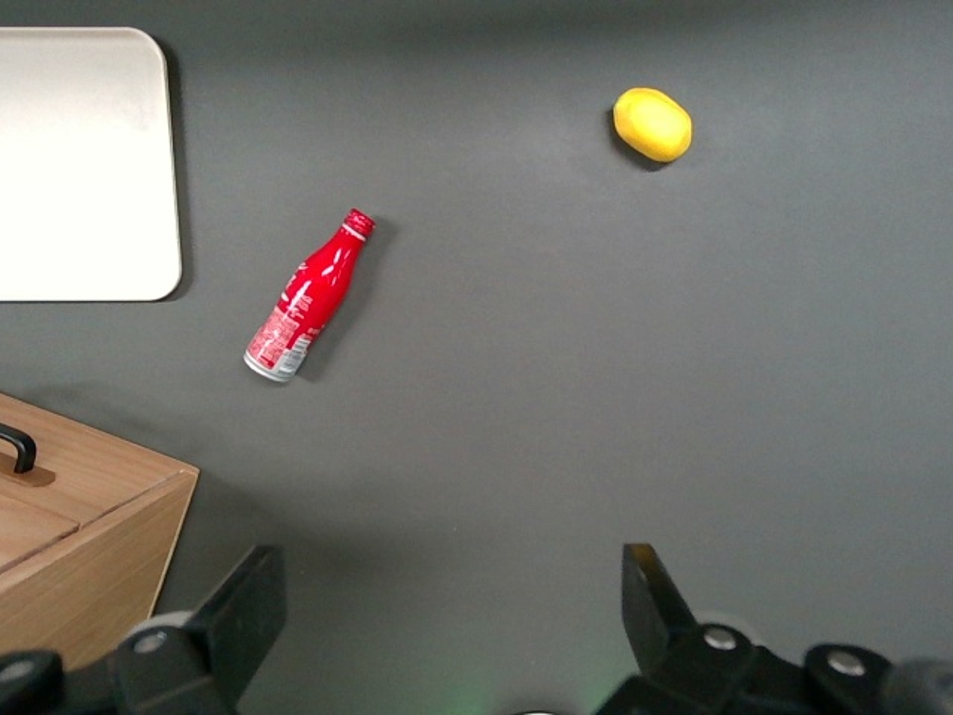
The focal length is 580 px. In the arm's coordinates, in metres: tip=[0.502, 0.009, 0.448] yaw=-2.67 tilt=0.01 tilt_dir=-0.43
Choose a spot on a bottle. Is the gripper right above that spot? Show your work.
Bottle: at (313, 297)
Going straight down, the gripper lands at: (479, 357)
Offset right in the picture ≈ -0.156 m
Offset up in the picture ≈ 0.067 m
Picture right, in the arm's axes = (cos(yaw), sin(yaw)) = (cos(-2.67), sin(-2.67)) = (-0.891, -0.454)
Picture up, in the arm's axes = (-sin(yaw), cos(yaw)) = (0.454, -0.891)
Move = offset right × picture right + offset up × picture up = -0.156 × (-0.891, -0.454) + 0.067 × (0.454, -0.891) = (0.169, 0.011) m
New position = tip + move = (0.502, 0.009) + (0.169, 0.011) = (0.671, 0.020) m
Length of the move = √(0.169² + 0.011²) = 0.169 m
Lined up (within 0.02 m)? 0.169 ≥ 0.02, so no
